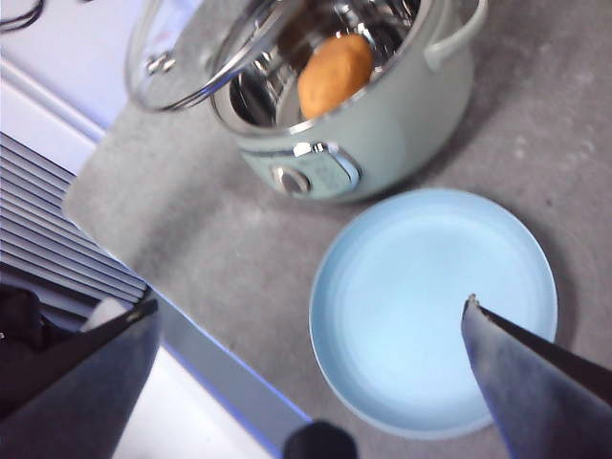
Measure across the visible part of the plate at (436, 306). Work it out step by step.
True size ≈ 20.1 cm
Opposite edges: (351, 411), (505, 209)
Apparent size = √((505 - 351)² + (411 - 209)²) = 254 px
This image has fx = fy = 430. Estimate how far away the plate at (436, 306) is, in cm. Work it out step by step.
Depth = focal length · true size / apparent size = 430 · 20.1 / 254 = 34.0 cm
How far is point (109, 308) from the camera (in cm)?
59.6
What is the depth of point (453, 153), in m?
0.422
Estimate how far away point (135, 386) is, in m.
0.113
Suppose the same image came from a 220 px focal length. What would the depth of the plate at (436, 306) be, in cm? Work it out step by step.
Depth = focal length · true size / apparent size = 220 · 20.1 / 254 = 17.4 cm
